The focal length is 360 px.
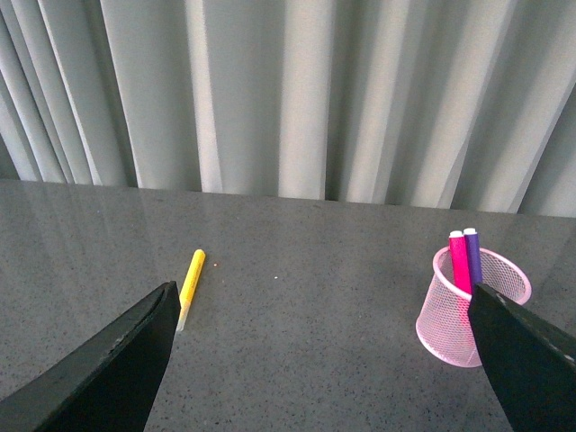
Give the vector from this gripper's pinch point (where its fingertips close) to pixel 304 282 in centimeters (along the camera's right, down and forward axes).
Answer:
(1.3, 5.8, 37.2)

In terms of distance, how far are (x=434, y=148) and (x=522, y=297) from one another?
357 mm

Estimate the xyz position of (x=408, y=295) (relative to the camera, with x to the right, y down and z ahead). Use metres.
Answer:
(0.155, 0.096, 0.462)

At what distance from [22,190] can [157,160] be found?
10.31 inches

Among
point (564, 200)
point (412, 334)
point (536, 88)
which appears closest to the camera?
point (412, 334)

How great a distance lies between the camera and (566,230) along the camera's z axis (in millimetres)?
621

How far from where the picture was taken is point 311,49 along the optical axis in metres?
0.524

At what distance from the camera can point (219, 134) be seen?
0.602 metres

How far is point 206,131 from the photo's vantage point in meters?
0.607

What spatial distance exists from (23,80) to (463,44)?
0.683 meters

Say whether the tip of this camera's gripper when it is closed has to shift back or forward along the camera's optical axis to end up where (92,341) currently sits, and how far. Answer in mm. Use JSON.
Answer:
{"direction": "back", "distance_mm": 29}

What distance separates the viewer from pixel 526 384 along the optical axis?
7.9 centimetres

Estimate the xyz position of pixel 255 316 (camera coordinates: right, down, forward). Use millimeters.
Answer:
(-38, 110, 418)

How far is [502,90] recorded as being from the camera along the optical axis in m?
0.581

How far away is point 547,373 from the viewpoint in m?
0.073

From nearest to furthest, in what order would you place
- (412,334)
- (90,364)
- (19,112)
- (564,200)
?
(90,364) → (412,334) → (19,112) → (564,200)

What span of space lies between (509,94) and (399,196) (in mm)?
245

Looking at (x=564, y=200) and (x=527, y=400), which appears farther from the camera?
(x=564, y=200)

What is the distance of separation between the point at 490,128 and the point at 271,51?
0.393 meters

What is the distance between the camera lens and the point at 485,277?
0.388 meters

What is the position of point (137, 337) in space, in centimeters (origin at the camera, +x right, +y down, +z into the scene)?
(-3.2, 2.5, 7.6)

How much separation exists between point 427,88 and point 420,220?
0.222 m

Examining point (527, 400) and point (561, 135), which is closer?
point (527, 400)

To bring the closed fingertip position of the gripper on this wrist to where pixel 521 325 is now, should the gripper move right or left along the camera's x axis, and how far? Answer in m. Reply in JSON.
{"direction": "right", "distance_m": 0.043}

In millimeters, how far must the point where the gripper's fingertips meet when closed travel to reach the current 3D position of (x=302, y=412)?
269

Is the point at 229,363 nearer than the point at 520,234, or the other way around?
the point at 229,363

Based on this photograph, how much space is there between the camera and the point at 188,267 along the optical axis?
1.597 feet
